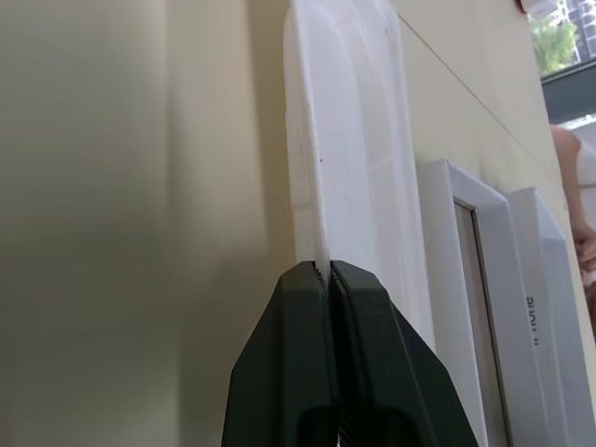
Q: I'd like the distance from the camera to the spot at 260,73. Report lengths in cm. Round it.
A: ~12 centimeters.
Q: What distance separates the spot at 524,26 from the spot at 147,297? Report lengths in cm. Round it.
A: ~60 centimeters.
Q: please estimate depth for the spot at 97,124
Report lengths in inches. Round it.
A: ~3 inches.
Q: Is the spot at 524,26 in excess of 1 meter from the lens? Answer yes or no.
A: No.
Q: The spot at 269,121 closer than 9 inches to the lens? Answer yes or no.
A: Yes.
